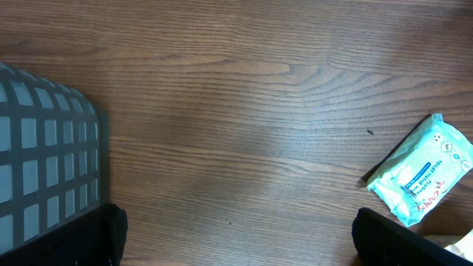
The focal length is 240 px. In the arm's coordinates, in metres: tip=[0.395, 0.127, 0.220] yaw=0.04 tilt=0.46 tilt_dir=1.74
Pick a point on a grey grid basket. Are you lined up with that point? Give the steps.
Grey grid basket: at (49, 120)
Spot straight below the gripper: (247, 158)
Gap right in the picture ≈ -0.173 m
Gap up in the picture ≈ 0.044 m
Picture right, in the arm's axes = (cos(yaw), sin(yaw)) = (cos(0.04), sin(0.04)) = (0.999, 0.040)
Picture up, in the arm's axes = (-sin(yaw), cos(yaw)) = (-0.040, 0.999)
Move = gap right × picture right + gap up × picture up = -0.173 × (0.999, 0.040) + 0.044 × (-0.040, 0.999) = (-0.175, 0.037) m
Goal = tip + move = (0.395, 0.127) + (-0.175, 0.037) = (0.220, 0.164) m
Distance to move = √((-0.175)² + 0.037²) = 0.179 m
Lined up (within 0.02 m)? 0.179 ≥ 0.02, so no
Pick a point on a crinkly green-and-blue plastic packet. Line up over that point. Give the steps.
Crinkly green-and-blue plastic packet: at (417, 174)
Spot straight below the gripper: (247, 158)
Gap right in the picture ≈ 0.200 m
Gap up in the picture ≈ -0.014 m
Picture right, in the arm's axes = (cos(yaw), sin(yaw)) = (cos(0.04), sin(0.04)) = (0.999, 0.040)
Picture up, in the arm's axes = (-sin(yaw), cos(yaw)) = (-0.040, 0.999)
Move = gap right × picture right + gap up × picture up = 0.200 × (0.999, 0.040) + (-0.014) × (-0.040, 0.999) = (0.200, -0.006) m
Goal = tip + move = (0.395, 0.127) + (0.200, -0.006) = (0.595, 0.121) m
Distance to move = √(0.200² + (-0.006)²) = 0.200 m
Already lined up (within 0.02 m)? 0.200 ≥ 0.02, so no
